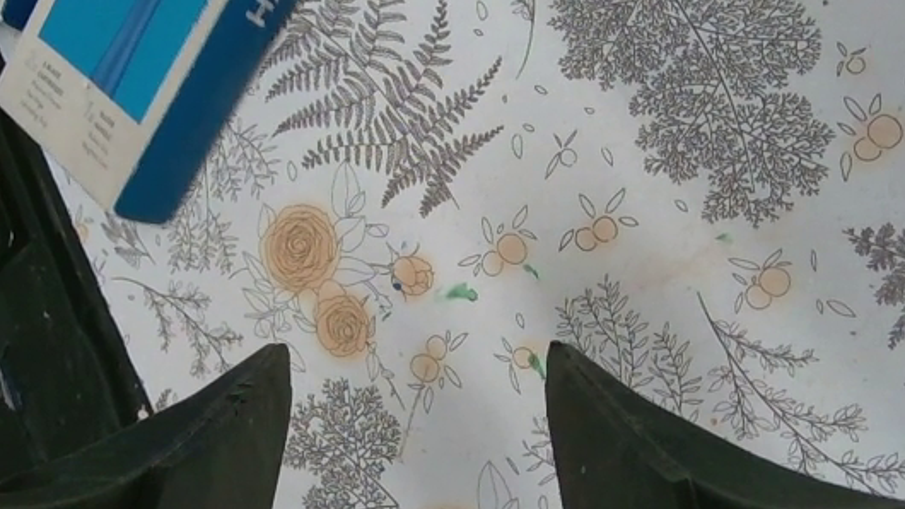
Q1. In photo terms, if a rope tied to the floral cloth at column 634, row 108 is pulled leftwards, does the floral cloth at column 634, row 108 move toward the centre or away from the centre?
A1. toward the centre

Q2. Is a left pan the correct fix for the box at column 163, row 5 being off-centre?
A2. yes

Q3. If this photo were rotated 180 degrees, would the box at column 163, row 5 end up right of centre?
A3. yes

